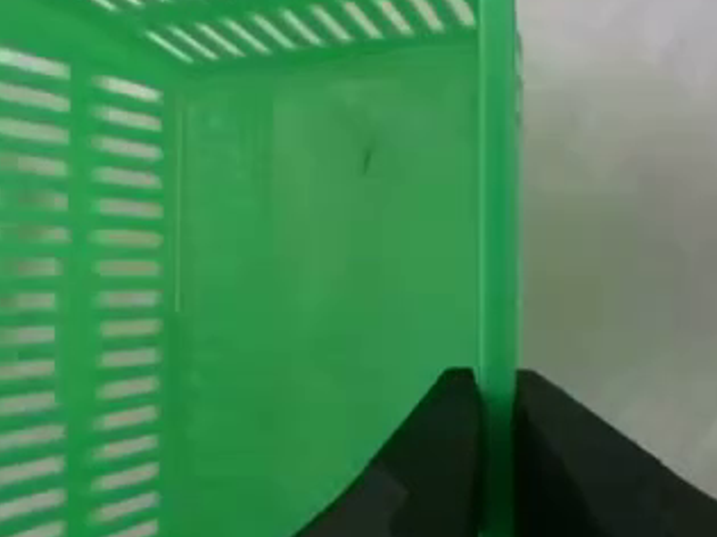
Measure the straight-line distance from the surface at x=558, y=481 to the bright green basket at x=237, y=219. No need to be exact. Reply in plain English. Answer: Going straight from the surface at x=558, y=481 to the bright green basket at x=237, y=219 covers 0.12 m.
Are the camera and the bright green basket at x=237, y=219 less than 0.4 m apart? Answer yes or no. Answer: yes
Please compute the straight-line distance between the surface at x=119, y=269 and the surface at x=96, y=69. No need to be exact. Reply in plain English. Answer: The surface at x=119, y=269 and the surface at x=96, y=69 are 0.05 m apart.
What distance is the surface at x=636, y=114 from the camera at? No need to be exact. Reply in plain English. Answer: The distance from the camera to the surface at x=636, y=114 comes out to 0.19 m.
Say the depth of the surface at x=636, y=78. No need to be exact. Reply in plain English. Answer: The camera is separated from the surface at x=636, y=78 by 0.19 m.
